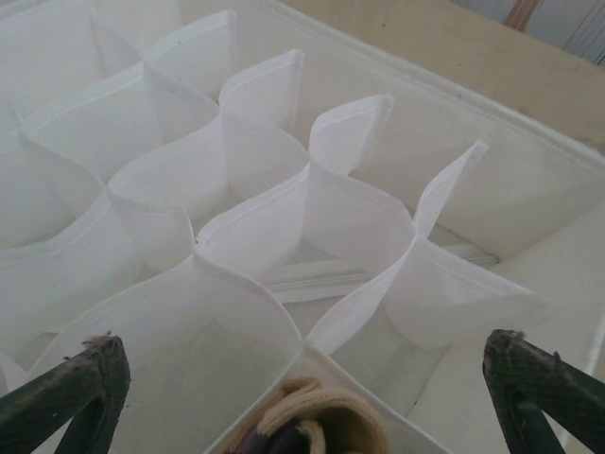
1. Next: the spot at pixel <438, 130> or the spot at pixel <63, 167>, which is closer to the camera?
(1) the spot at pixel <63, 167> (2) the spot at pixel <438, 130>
1
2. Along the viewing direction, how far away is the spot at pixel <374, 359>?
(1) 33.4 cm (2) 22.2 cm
2
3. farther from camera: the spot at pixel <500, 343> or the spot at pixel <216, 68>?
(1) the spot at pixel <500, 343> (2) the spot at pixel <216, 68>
2
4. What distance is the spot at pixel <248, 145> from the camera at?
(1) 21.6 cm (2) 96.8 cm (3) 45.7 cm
1
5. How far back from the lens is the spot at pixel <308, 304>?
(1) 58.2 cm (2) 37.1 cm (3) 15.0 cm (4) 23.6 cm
4
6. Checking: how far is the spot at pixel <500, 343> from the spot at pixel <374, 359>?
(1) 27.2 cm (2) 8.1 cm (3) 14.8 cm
3
